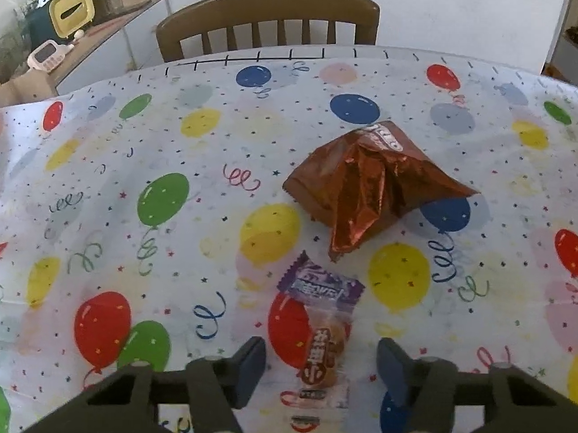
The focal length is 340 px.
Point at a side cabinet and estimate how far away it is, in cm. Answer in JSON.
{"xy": [107, 29], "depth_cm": 47.7}
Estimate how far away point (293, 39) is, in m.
0.594
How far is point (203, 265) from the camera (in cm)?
19.3
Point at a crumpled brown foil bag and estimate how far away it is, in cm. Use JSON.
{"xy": [371, 181], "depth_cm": 16.8}
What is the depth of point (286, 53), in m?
0.339
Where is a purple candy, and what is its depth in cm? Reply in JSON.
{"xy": [319, 286], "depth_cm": 17.6}
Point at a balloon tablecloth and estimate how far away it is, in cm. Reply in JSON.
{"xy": [107, 213], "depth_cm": 21.3}
